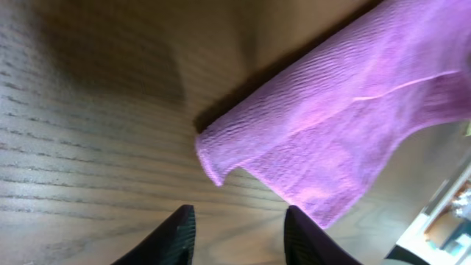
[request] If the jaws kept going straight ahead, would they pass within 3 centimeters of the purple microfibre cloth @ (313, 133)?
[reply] No.
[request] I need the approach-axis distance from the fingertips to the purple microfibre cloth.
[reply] 10 centimeters.
